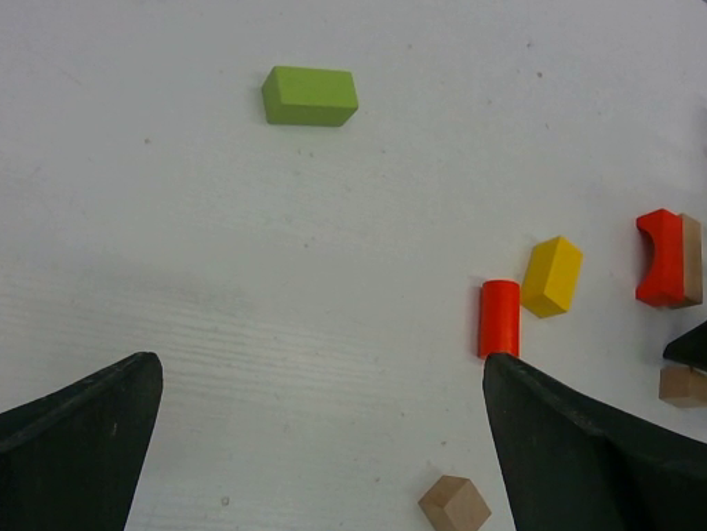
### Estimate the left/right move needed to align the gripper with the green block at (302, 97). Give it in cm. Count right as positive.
-1.5

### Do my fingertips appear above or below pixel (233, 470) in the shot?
above

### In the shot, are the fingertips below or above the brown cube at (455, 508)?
above

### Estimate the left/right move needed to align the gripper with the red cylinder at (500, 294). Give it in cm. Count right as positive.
+10.7

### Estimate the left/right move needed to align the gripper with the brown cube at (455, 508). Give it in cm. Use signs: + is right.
+6.6

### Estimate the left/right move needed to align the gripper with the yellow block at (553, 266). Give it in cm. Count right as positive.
+14.7

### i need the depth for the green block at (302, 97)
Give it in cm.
29.7

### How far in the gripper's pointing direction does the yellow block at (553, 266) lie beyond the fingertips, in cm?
17.3

